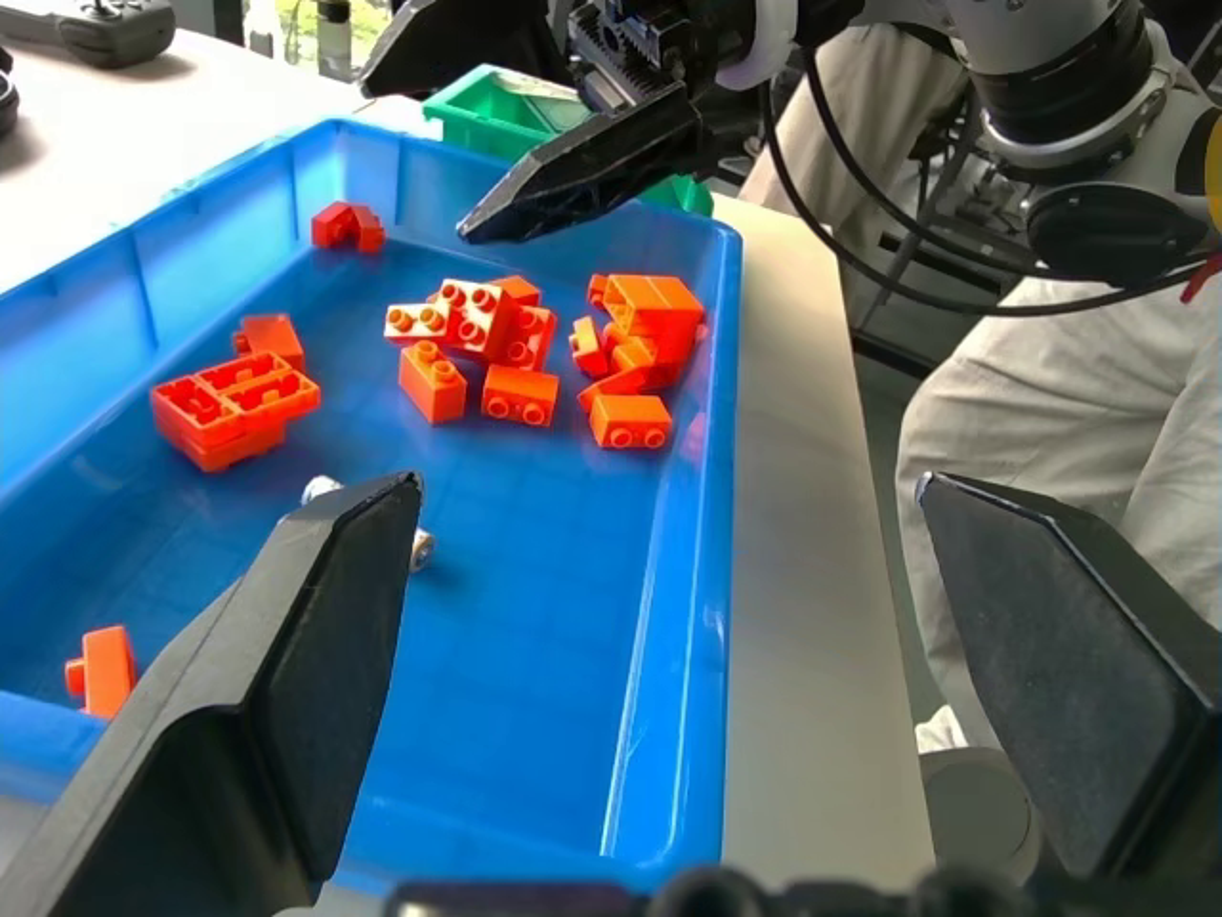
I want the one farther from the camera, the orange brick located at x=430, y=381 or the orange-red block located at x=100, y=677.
The orange brick.

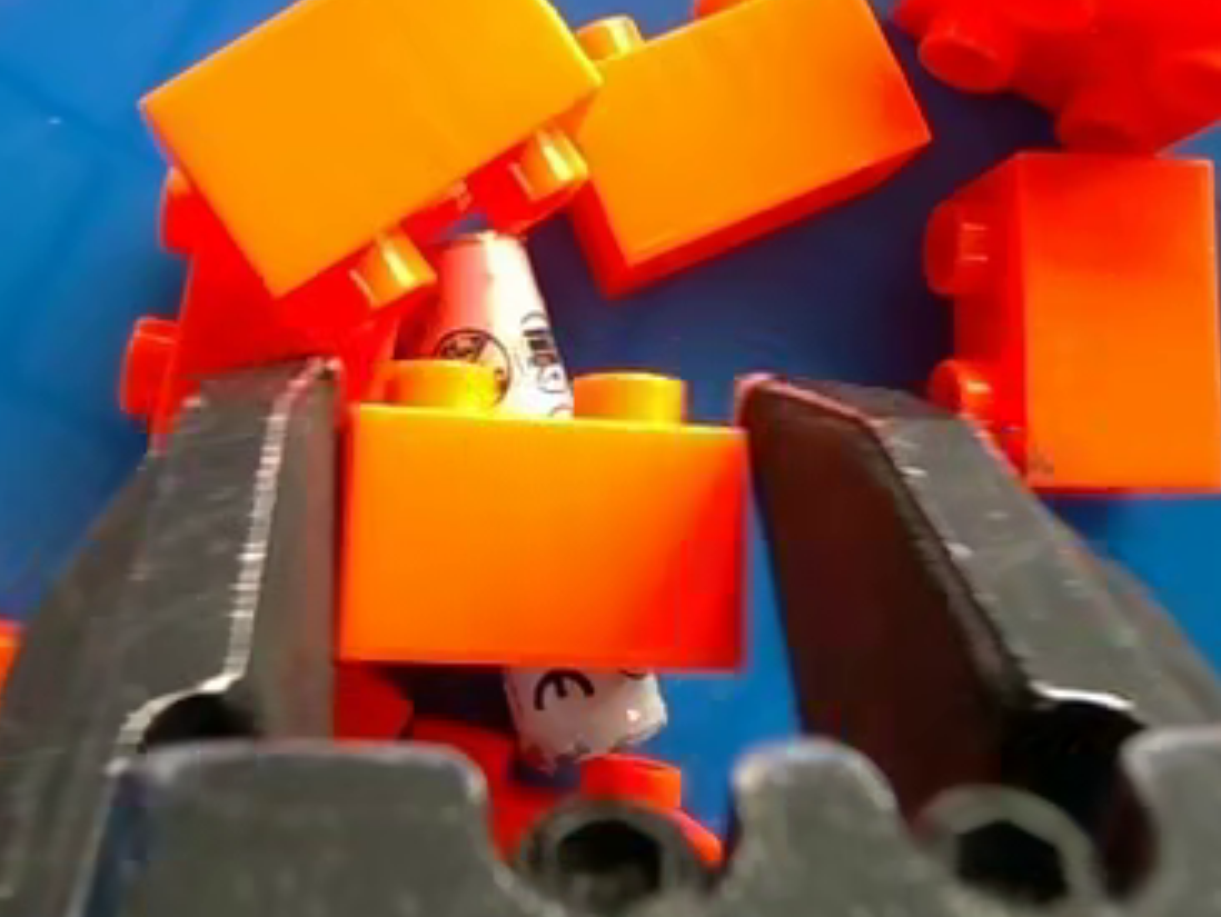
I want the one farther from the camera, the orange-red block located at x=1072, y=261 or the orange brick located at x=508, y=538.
The orange-red block.

